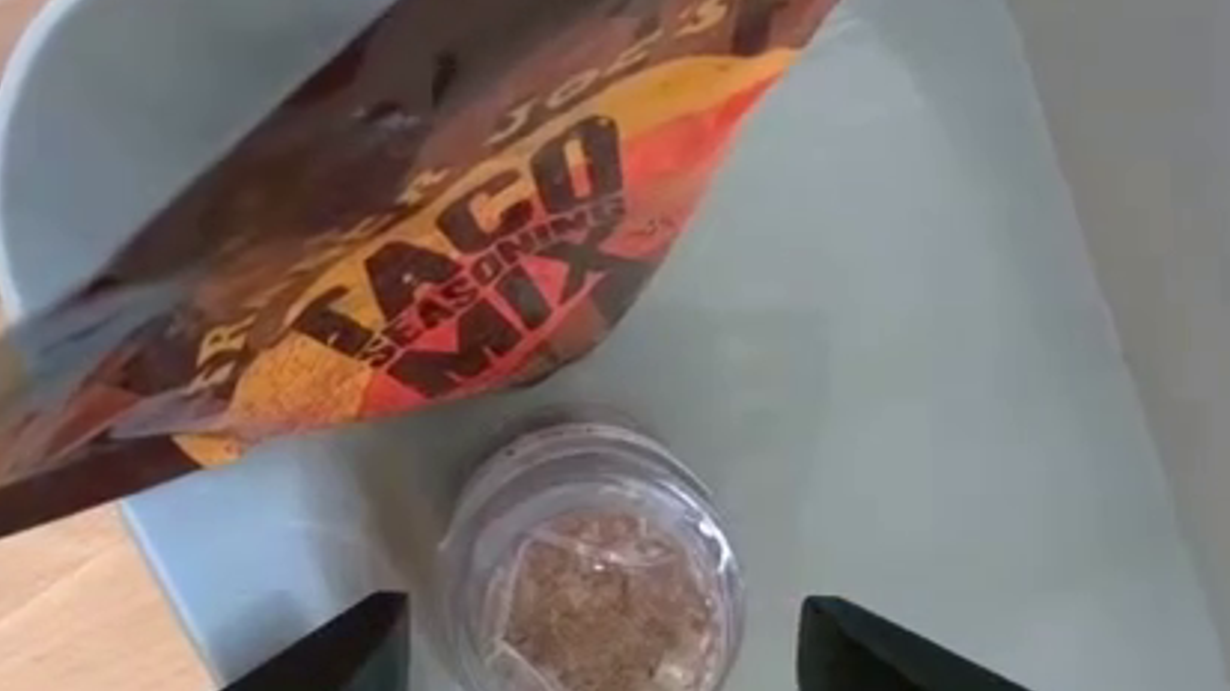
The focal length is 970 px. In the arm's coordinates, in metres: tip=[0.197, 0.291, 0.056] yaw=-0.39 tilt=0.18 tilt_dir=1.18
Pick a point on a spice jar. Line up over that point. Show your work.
Spice jar: pixel (585, 561)
Spot straight below the gripper: (597, 621)
Offset right in the picture ≈ -0.002 m
Offset up in the picture ≈ 0.007 m
Picture right, in the arm's axes = (cos(yaw), sin(yaw)) = (cos(-0.39), sin(-0.39)) = (0.925, -0.380)
Picture up, in the arm's axes = (-sin(yaw), cos(yaw)) = (0.380, 0.925)
Move = offset right * picture right + offset up * picture up = -0.002 * (0.925, -0.380) + 0.007 * (0.380, 0.925) = (0.001, 0.007) m
Goal = tip + move = (0.197, 0.291) + (0.001, 0.007) = (0.198, 0.298) m
Length of the move = sqrt(0.001^2 + 0.007^2) = 0.007 m
Lined up before the move (within 0.02 m)? 0.007 < 0.02, so yes
